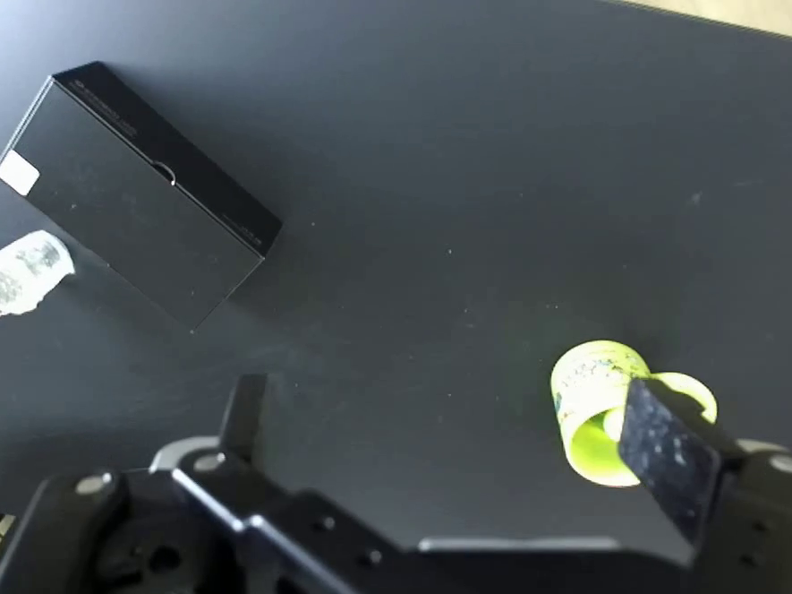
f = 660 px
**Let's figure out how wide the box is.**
11.8 cm

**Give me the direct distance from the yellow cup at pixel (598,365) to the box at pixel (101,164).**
43.1 cm

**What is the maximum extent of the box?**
19.8 cm

